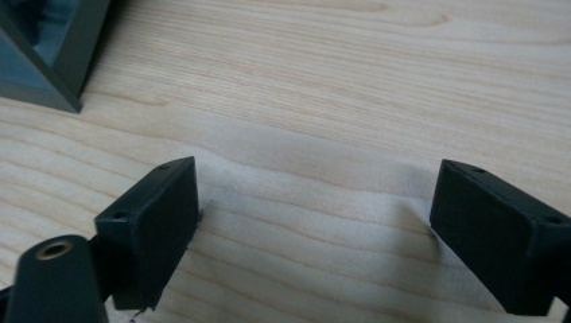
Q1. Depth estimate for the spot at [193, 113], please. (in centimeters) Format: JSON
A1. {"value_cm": 12.2}

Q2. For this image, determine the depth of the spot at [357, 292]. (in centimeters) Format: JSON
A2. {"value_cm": 9.1}

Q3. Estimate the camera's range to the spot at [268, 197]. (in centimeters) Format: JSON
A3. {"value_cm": 10.5}

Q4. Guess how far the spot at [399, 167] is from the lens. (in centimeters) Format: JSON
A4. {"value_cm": 11.2}

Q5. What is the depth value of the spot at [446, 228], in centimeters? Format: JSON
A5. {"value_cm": 8.5}

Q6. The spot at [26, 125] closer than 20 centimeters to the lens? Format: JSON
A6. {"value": true}

